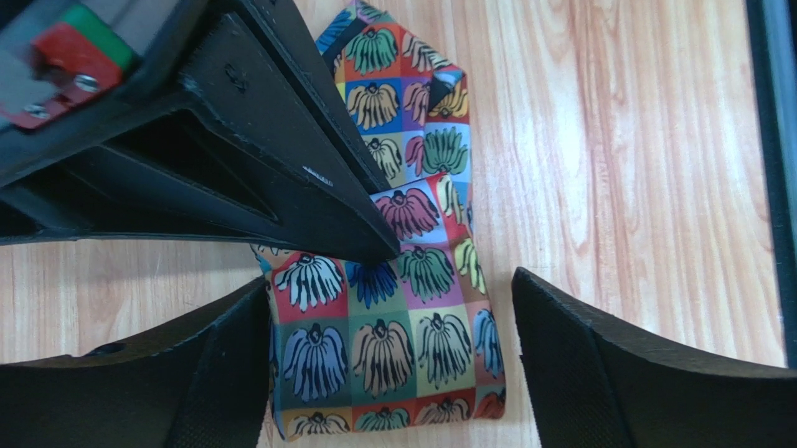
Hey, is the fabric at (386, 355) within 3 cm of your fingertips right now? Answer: nope
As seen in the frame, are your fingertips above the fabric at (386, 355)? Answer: yep
